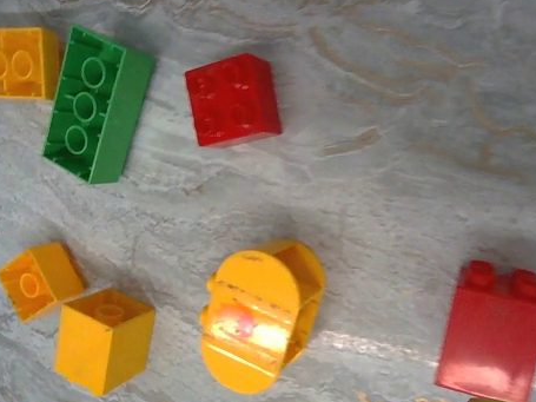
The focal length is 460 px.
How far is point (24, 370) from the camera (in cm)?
28.7
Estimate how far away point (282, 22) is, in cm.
19.3
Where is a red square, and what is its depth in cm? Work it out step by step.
Pixel: (233, 98)
Endpoints: (191, 107), (275, 91)
Size in pixels = sqrt((275 - 191)**2 + (107 - 91)**2) = 86 px
Real size ~ 3.6 cm
Distance = focal length * real size / size in pixels = 460 * 3.6 / 86 = 19.3 cm
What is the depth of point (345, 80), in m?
0.188
